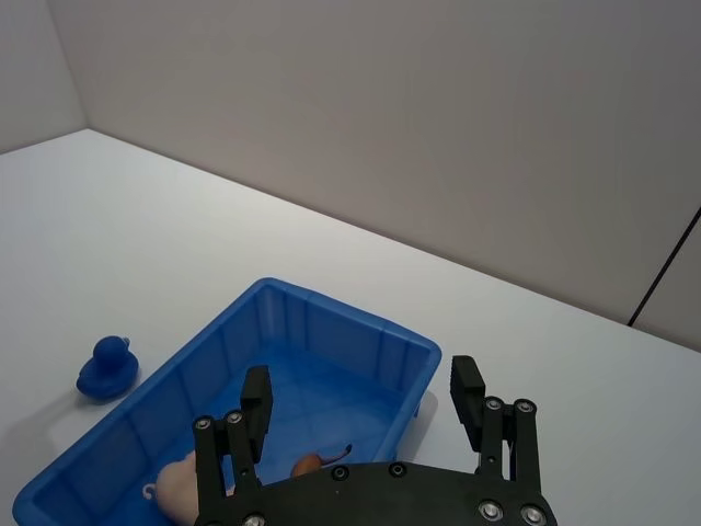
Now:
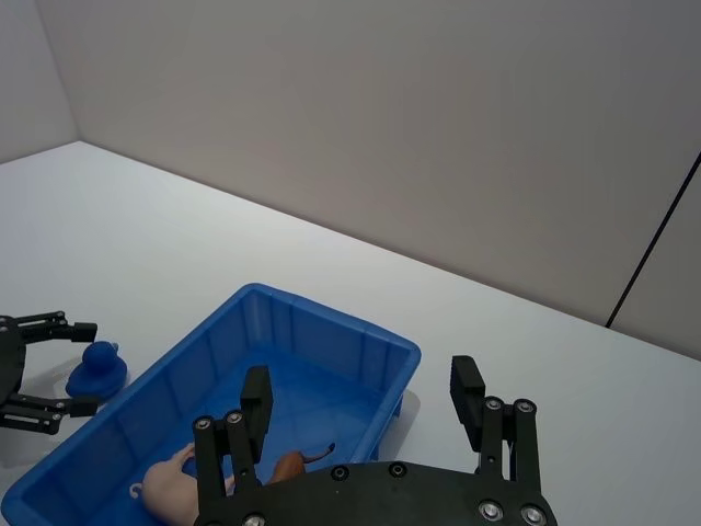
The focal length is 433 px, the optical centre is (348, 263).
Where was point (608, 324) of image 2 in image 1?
[630, 323]
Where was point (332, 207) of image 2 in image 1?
[345, 199]
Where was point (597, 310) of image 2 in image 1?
[619, 308]
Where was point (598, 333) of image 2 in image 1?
[619, 332]
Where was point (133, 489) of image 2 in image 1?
[146, 490]
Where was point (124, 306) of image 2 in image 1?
[134, 299]
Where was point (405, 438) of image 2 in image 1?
[423, 440]
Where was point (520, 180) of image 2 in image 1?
[543, 173]
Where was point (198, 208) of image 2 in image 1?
[208, 199]
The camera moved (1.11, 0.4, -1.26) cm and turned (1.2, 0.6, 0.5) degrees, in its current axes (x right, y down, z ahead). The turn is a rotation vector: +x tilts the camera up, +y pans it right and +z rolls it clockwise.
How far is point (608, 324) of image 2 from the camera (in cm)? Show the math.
Same point in image 1: (630, 323)
Lens distortion: small
Corrected for the turn = (630, 323) rotated by (-1.2, -0.6, -0.5) degrees = (625, 329)
Disparity in x = 625 − 608 = 17 px
Pixels from centre = 625 − 348 = 277 px
Depth = (focal length × move right − pixels from centre × move ahead) / disparity = (433 × 1.11 − 277 × (-1.26)) / 17 = (480.63 − (-349.02)) / 17 = 829.65 / 17 = 48.8 cm
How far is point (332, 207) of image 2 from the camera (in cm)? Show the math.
Same point in image 1: (345, 199)
Lens distortion: small
Corrected for the turn = (345, 199) rotated by (-1.2, -0.6, -0.5) degrees = (340, 208)
Disparity in x = 340 − 332 = 8 px, too small to triangulate
Depth ≈ 61.3 cm
